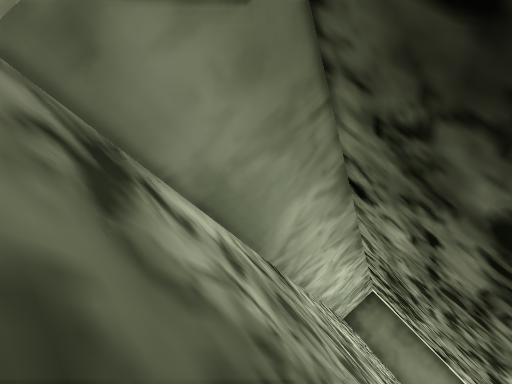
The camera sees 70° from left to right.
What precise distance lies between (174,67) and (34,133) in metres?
0.064

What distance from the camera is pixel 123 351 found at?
0.133 ft

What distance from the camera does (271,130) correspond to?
0.183 metres

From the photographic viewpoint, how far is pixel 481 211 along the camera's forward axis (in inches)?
6.13

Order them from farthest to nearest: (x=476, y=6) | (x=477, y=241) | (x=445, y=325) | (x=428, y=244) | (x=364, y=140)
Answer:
(x=445, y=325) > (x=428, y=244) > (x=364, y=140) > (x=477, y=241) > (x=476, y=6)

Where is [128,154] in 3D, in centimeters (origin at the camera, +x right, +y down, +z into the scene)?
(-4.8, -1.4, 13.7)

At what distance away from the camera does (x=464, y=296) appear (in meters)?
0.271

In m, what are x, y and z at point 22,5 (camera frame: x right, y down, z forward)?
(-0.056, -0.045, 0.087)

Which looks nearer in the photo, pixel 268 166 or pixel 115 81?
pixel 115 81

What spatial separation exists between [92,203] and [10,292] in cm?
3.6

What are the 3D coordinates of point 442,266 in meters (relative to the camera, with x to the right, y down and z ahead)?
(0.133, 0.053, 0.260)

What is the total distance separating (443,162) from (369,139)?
5.1 cm

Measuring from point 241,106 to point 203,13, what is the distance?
1.82 inches

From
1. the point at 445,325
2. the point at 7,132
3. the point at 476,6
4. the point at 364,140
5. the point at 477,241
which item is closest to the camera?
the point at 7,132

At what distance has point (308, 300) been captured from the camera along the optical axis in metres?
0.344

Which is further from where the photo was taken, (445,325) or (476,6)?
(445,325)

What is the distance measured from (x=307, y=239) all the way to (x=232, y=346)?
257 millimetres

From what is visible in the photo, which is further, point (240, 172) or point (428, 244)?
point (428, 244)

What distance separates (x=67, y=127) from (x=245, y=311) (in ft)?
0.225

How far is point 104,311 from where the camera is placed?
44mm

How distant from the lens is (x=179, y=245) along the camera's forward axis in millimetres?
98

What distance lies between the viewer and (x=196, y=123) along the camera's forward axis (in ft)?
0.486

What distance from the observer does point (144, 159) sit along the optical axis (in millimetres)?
143
